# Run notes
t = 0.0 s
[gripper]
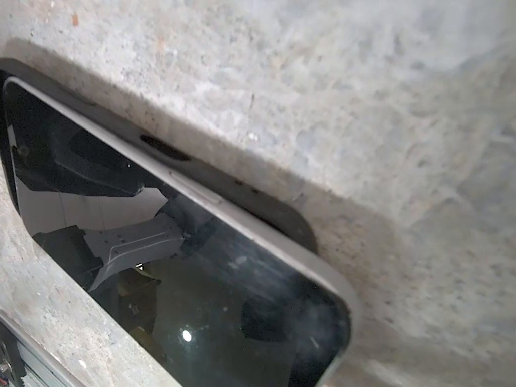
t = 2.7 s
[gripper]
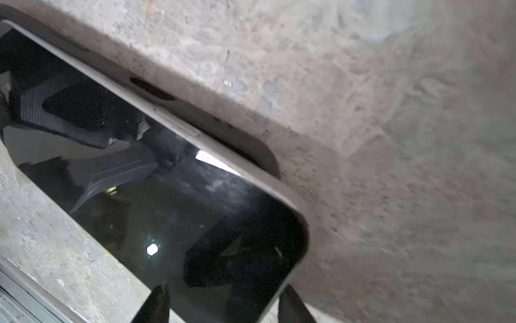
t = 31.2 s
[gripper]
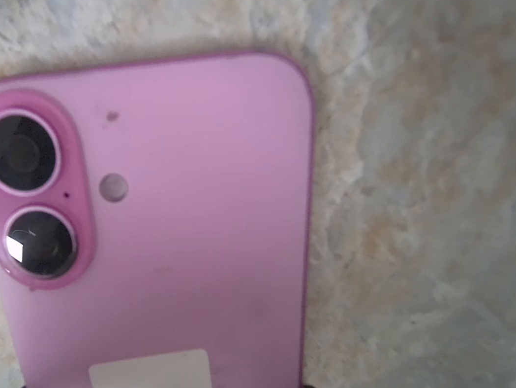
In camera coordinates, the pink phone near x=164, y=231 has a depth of 6.7 centimeters.
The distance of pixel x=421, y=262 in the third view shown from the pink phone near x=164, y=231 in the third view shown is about 6.5 centimeters.
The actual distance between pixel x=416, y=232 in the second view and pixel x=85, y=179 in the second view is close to 12.5 centimeters.
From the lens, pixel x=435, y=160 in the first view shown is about 7.5 centimeters away.
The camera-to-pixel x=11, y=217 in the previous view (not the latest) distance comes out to 17.4 centimeters.
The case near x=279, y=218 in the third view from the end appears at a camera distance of 8.7 centimeters.
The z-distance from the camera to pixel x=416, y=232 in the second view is 8.1 centimeters.
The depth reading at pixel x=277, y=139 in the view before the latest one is 8.5 centimeters.
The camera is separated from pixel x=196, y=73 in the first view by 9.6 centimeters.
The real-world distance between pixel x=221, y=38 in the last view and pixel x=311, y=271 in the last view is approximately 5.5 centimeters.
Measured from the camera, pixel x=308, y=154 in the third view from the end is 8.7 centimeters away.
